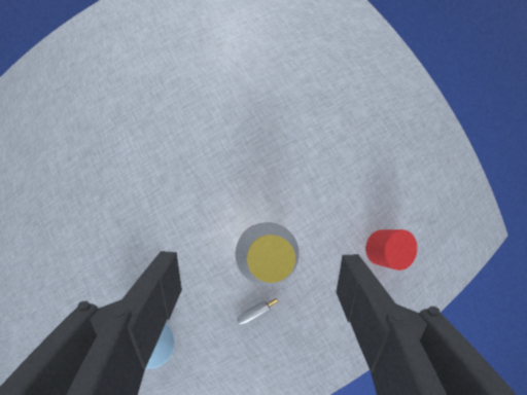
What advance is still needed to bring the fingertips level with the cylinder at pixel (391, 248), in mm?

90 mm

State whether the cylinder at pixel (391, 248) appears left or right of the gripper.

right

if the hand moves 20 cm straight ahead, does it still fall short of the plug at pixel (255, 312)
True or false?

false

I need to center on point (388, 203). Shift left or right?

right

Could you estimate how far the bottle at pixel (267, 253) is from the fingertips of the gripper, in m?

0.035 m

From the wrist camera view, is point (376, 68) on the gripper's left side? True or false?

false

